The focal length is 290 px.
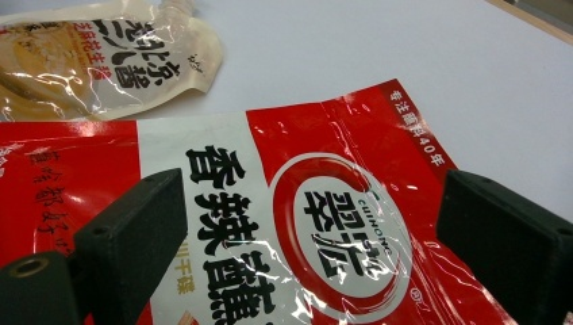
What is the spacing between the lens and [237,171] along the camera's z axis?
0.145m

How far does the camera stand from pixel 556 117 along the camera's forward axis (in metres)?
0.228

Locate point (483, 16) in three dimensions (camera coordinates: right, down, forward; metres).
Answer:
(0.201, -0.148, 0.297)

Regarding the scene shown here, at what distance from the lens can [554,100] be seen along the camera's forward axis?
9.43 inches

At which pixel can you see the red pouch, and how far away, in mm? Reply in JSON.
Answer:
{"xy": [284, 168], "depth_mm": 154}

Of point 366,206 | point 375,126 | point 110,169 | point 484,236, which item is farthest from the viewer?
point 375,126

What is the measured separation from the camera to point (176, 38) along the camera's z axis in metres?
0.186

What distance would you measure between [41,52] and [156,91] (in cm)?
5.5

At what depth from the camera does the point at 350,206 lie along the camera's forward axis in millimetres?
148

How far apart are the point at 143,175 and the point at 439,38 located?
26.5 centimetres

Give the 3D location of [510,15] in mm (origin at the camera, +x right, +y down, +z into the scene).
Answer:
(239, -156, 310)

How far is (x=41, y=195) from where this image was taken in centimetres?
10.7

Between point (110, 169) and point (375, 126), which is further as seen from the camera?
point (375, 126)

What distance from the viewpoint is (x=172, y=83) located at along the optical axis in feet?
0.541

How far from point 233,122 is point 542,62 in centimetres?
29.4

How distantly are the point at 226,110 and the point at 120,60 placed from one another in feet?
0.207

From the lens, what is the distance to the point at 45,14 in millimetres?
183

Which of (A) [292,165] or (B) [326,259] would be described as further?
(A) [292,165]
